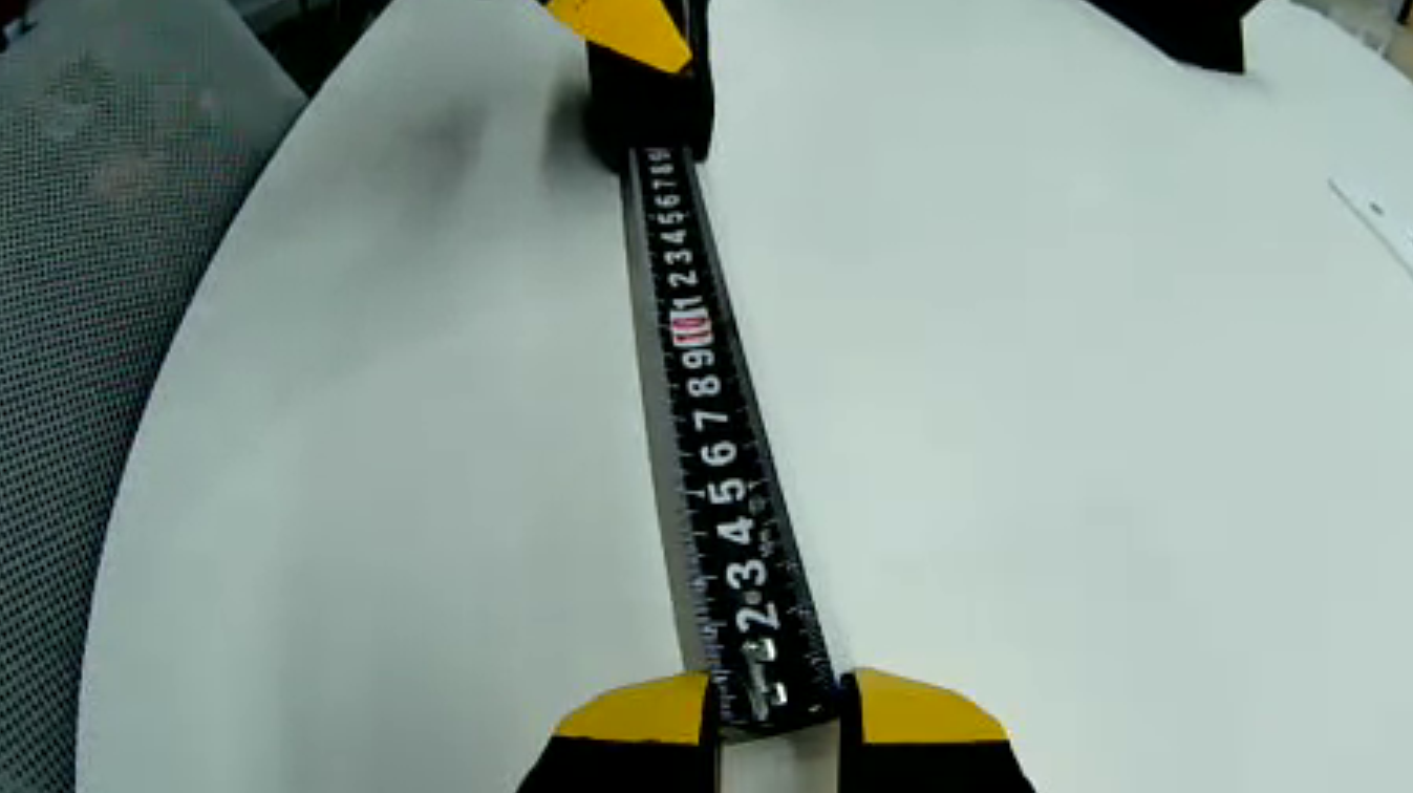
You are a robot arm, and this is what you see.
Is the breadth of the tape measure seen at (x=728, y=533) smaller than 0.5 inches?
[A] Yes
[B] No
[B] No
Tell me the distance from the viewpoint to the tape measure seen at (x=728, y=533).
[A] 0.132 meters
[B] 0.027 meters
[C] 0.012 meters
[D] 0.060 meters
[A] 0.132 meters
